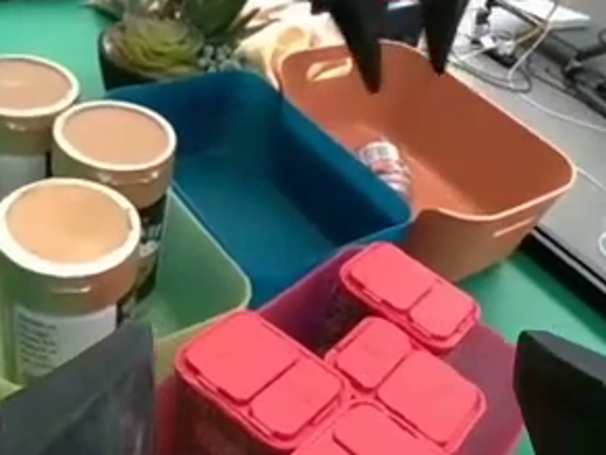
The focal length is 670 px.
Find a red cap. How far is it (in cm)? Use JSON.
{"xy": [389, 279], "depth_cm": 33.3}
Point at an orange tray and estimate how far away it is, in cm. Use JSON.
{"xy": [490, 173], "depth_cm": 52.3}
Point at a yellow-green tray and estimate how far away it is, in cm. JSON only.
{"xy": [200, 293], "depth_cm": 37.2}
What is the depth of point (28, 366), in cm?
28.8
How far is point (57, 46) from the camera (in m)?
0.592
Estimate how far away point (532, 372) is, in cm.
10.6
